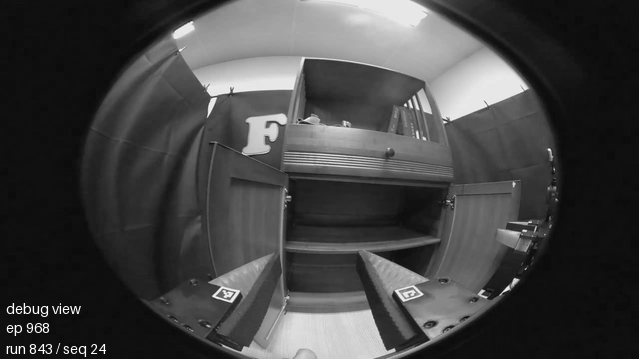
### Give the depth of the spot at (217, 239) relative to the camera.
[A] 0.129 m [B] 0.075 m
[A]

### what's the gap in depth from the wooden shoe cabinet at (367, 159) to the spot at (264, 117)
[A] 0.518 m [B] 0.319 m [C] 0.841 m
[A]

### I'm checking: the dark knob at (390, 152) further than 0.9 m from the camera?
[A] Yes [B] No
[B]

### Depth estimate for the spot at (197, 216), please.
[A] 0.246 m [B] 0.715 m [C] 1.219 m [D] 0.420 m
[B]

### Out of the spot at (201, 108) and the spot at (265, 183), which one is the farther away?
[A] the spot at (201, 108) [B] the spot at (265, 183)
[A]

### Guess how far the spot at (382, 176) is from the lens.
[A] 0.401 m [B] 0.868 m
[A]

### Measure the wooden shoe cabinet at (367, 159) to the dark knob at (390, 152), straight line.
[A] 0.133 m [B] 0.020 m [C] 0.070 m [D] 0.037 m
[C]

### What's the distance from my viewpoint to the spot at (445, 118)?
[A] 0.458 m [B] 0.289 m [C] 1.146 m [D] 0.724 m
[C]

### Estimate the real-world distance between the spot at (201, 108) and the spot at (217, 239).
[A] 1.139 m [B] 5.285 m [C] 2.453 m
[A]

